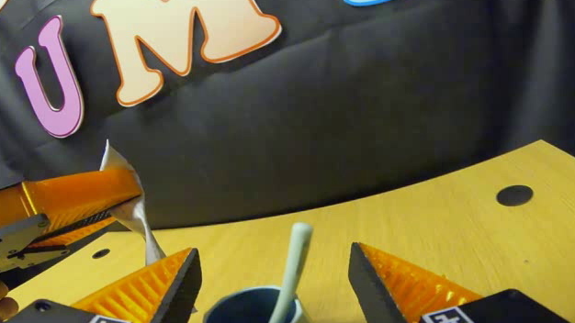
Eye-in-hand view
- Locate the wooden desktop with one point.
= column 493, row 265
